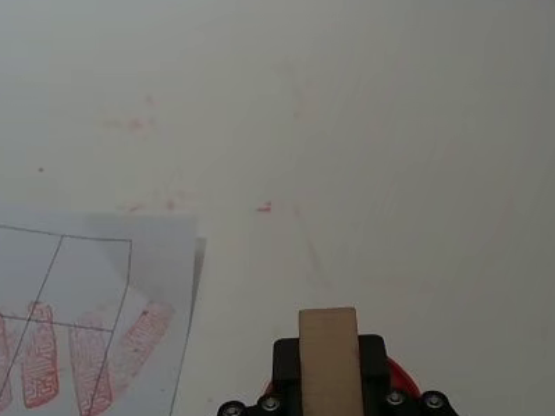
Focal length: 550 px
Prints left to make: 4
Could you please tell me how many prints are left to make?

4 prints

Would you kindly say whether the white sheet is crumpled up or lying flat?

The white sheet is lying flat.

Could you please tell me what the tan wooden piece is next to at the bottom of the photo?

The tan wooden piece is between the black parts of the gripper.

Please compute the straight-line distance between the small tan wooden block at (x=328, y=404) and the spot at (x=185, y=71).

~202 mm

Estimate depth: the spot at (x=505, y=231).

~261 mm

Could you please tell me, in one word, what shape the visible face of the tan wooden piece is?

Rectangular

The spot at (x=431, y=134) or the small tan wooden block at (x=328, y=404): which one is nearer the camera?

the small tan wooden block at (x=328, y=404)

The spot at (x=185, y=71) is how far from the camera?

~293 mm

